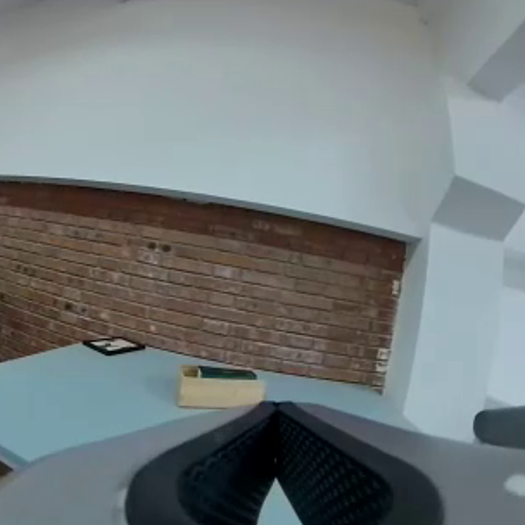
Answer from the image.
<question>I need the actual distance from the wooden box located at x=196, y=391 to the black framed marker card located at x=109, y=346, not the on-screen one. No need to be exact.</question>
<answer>519 millimeters or so.</answer>
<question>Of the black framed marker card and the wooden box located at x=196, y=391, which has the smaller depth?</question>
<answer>It's the wooden box.</answer>
